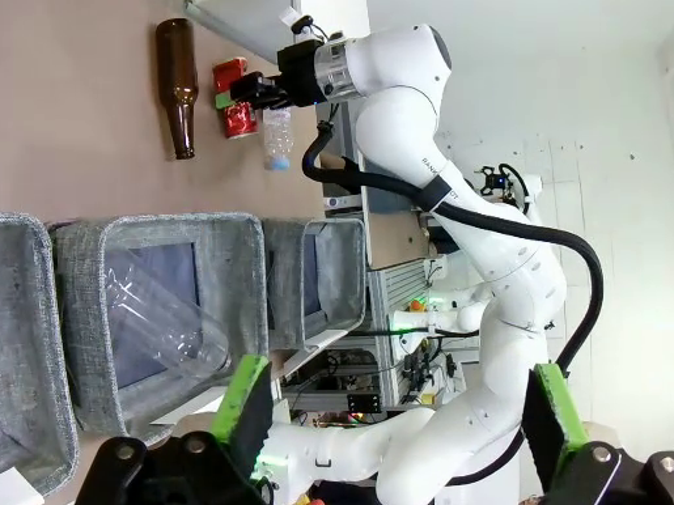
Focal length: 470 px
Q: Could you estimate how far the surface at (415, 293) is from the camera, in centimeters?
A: 260.3 cm
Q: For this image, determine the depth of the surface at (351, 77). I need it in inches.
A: 24.3 in
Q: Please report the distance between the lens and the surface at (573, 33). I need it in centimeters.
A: 280.8 cm
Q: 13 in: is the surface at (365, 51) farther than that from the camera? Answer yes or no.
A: Yes
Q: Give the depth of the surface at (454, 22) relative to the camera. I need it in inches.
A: 114.6 in
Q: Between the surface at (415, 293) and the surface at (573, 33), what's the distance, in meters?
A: 2.171 m
